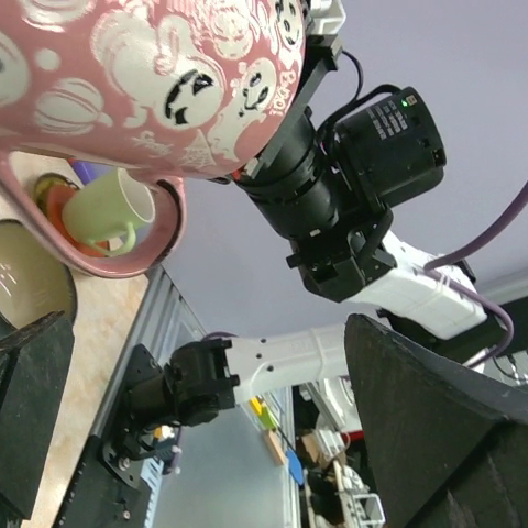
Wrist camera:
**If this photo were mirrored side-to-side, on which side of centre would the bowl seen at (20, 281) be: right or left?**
right

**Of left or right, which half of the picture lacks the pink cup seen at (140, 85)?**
right

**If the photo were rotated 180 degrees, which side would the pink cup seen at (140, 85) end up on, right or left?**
right

